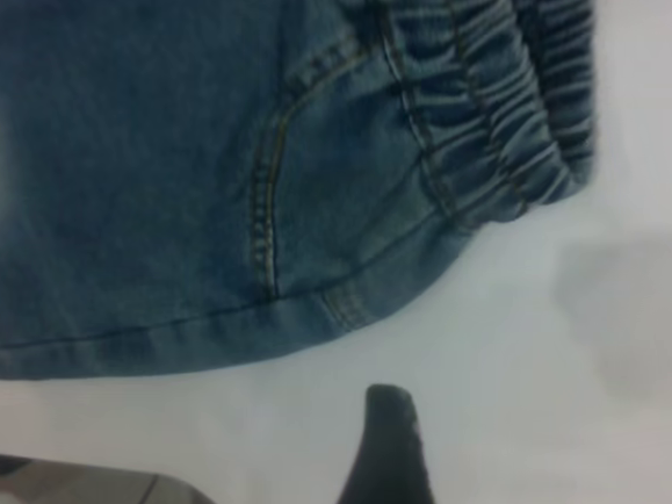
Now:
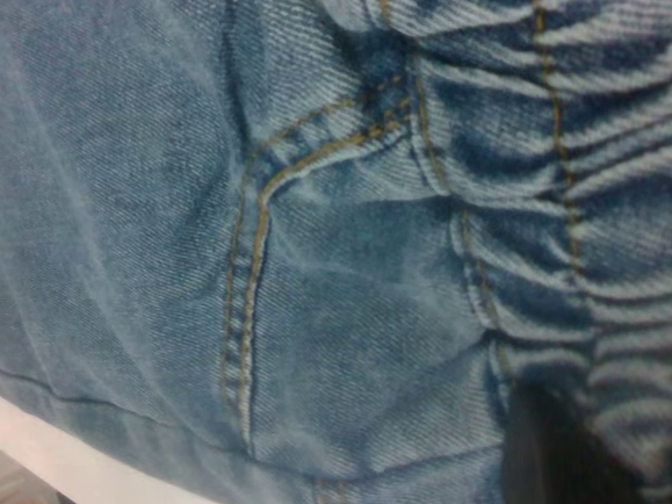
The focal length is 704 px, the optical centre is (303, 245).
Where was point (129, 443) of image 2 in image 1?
[154, 351]
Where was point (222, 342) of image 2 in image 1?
[250, 227]
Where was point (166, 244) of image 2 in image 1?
[210, 169]
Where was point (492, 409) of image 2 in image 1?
[426, 194]
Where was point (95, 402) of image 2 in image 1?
[122, 333]
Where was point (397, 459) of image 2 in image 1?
[375, 249]
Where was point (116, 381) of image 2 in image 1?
[148, 302]
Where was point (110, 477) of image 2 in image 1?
[124, 409]
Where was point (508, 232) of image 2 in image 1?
[429, 94]
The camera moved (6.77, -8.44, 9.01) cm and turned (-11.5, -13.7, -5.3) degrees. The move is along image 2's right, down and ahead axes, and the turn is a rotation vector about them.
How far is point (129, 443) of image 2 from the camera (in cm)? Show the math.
Match in image 1: (154, 351)
Lens distortion: small
Without the rotation = (154, 351) rotated by (11.5, 13.7, 5.3) degrees = (323, 202)
Parallax in y = 202 − 443 = -241 px
Pixels from centre = 202 − 245 = -43 px
Depth = (focal length × move down − pixels from centre × move ahead) ÷ parallax = (704 × (-8.44) − (-43) × 9.01) ÷ (-241) = (-5941.76 − (-387.43)) ÷ (-241) = -5554.33 ÷ (-241) = 23.0 cm
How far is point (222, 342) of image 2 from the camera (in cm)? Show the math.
Match in image 1: (250, 227)
Lens distortion: small
Without the rotation = (250, 227) rotated by (11.5, 13.7, 5.3) degrees = (429, 84)
Parallax in y = 84 − 342 = -258 px
Pixels from centre = 84 − 245 = -161 px
Depth = (focal length × move down − pixels from centre × move ahead) ÷ parallax = (704 × (-8.44) − (-161) × 9.01) ÷ (-258) = (-5941.76 − (-1450.61)) ÷ (-258) = -4491.15 ÷ (-258) = 17.4 cm
